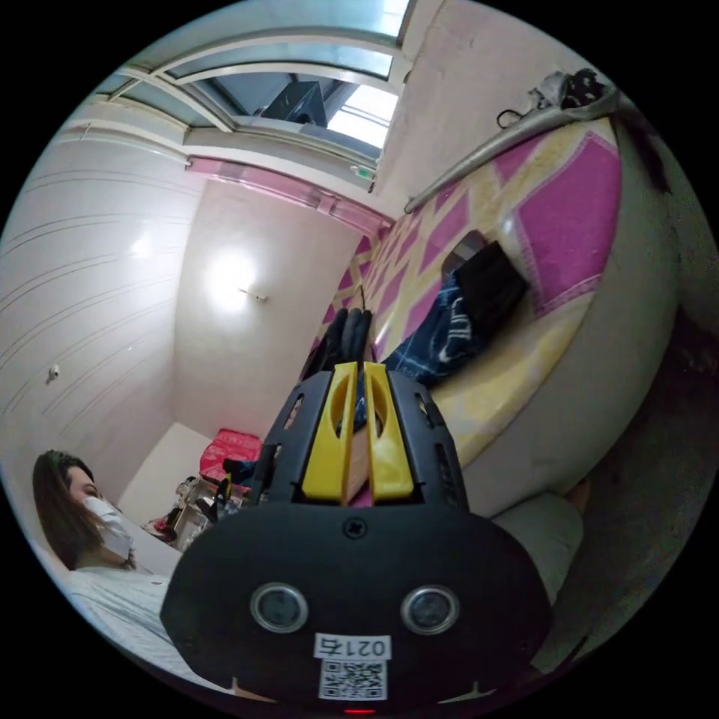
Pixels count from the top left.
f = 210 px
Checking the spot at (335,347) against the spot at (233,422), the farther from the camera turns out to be the spot at (233,422).
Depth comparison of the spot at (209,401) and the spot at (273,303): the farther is the spot at (209,401).
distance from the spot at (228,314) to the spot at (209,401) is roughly 5.2 ft
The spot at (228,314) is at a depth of 7.3 ft.
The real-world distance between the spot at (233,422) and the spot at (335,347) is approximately 10.7 ft.
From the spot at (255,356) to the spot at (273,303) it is 2.5 ft.
